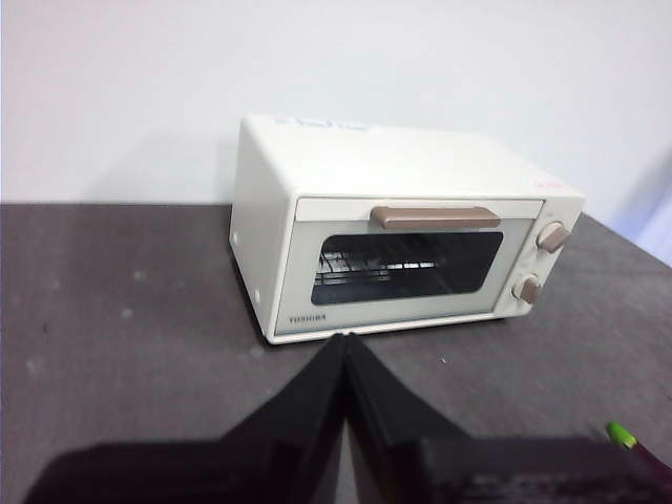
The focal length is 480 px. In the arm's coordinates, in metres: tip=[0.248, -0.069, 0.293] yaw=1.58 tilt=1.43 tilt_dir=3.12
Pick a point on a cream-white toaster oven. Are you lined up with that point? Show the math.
Cream-white toaster oven: at (370, 228)
Spot straight below the gripper: below the image
Offset right in the image ~ 0.047 m
Offset up in the image ~ 0.321 m
Image right, in the arm's axes = (cos(yaw), sin(yaw)) = (cos(1.58), sin(1.58)) = (-0.009, 1.000)
Image up, in the arm's axes = (-sin(yaw), cos(yaw)) = (-1.000, -0.009)
Move = offset right * image right + offset up * image up = 0.047 * (-0.009, 1.000) + 0.321 * (-1.000, -0.009) = (-0.321, 0.044) m
New position = tip + move = (0.248, -0.069) + (-0.321, 0.044) = (-0.073, -0.025) m
Length of the move = sqrt((-0.321)**2 + 0.044**2) = 0.324 m
Lined up (within 0.02 m)? 0.324 >= 0.02, so no
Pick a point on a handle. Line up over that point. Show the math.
Handle: at (391, 217)
Spot straight below the gripper: below the image
Offset right in the image ~ 0.059 m
Offset up in the image ~ 0.295 m
Image right, in the arm's axes = (cos(yaw), sin(yaw)) = (cos(1.58), sin(1.58)) = (-0.009, 1.000)
Image up, in the arm's axes = (-sin(yaw), cos(yaw)) = (-1.000, -0.009)
Move = offset right * image right + offset up * image up = 0.059 * (-0.009, 1.000) + 0.295 * (-1.000, -0.009) = (-0.296, 0.056) m
New position = tip + move = (0.248, -0.069) + (-0.296, 0.056) = (-0.048, -0.013) m
Length of the move = sqrt((-0.296)**2 + 0.056**2) = 0.301 m
Lined up before the move (within 0.02 m)? 0.301 >= 0.02, so no
